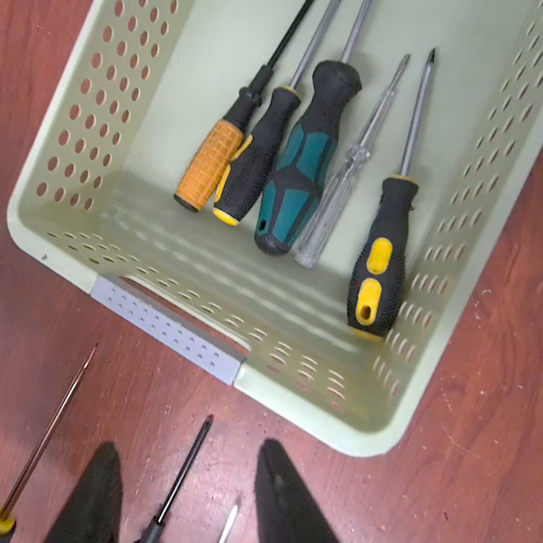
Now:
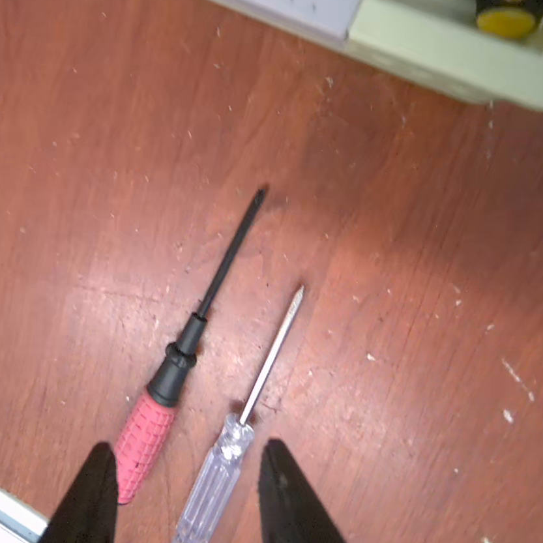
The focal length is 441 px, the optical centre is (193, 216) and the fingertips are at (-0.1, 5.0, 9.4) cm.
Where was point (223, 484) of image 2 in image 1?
out of view
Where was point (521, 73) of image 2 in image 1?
[329, 431]
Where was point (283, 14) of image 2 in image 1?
[195, 362]
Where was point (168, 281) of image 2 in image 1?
[137, 485]
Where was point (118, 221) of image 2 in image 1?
[102, 430]
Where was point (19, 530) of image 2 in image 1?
out of view
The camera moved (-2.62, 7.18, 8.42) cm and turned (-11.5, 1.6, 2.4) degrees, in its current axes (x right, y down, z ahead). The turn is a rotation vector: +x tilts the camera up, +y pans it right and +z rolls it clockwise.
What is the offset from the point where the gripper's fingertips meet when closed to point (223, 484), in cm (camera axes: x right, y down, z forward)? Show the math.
In image 1: out of view, so can't triangulate
Depth by eye: about 21.3 cm
Right of the camera: about 1.5 cm
Down from the camera: about 12.2 cm
From the fingertips = (right, down, depth) - fingertips = (1.5, 12.2, 21.3) - (-0.1, 5.0, 9.4) = (1.6, 7.2, 11.9) cm
Between the fingers? no
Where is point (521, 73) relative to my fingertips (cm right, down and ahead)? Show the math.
In image 1: (329, 431)
Lens distortion: small, but non-square pixels can throw off triangulation
Depth by eye: about 10.2 cm
Right of the camera: about 7.6 cm
Down from the camera: about -3.1 cm
From the fingertips = (right, down, depth) - fingertips = (7.6, -3.1, 10.2) - (-0.1, 5.0, 9.4) = (7.7, -8.1, 0.8) cm
Between the fingers? no
